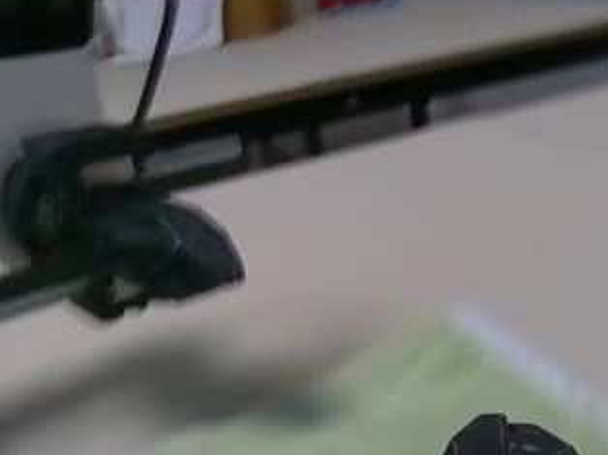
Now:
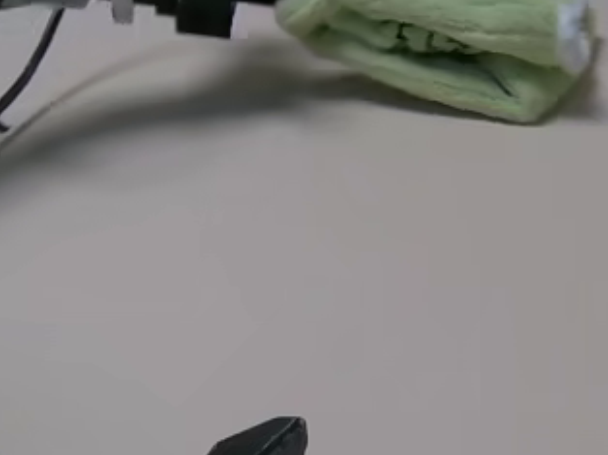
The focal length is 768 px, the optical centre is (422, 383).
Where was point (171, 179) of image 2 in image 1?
[137, 447]
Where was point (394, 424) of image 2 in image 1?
out of view
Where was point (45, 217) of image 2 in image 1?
out of view
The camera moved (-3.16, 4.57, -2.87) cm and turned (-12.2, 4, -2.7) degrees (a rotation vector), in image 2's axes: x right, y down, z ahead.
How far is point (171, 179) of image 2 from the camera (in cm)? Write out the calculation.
Same point in image 1: (137, 447)
Lens distortion: small
Corrected for the turn = (137, 447) rotated by (12.2, -4, 2.7) degrees = (73, 267)
Shift in x = 73 - 171 = -98 px
Pixels from centre = 73 - 422 = -349 px
Depth = (focal length * move right - pixels from centre * move ahead) / shift = (768 * (-3.16) - (-349) * (-2.87)) / (-98) = (-2426.88 - 1001.63) / (-98) = -3428.51 / (-98) = 35.0 cm
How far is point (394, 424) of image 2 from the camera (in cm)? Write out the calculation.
Same point in image 1: out of view, so can't triangulate
Estimated depth ≈ 23.2 cm
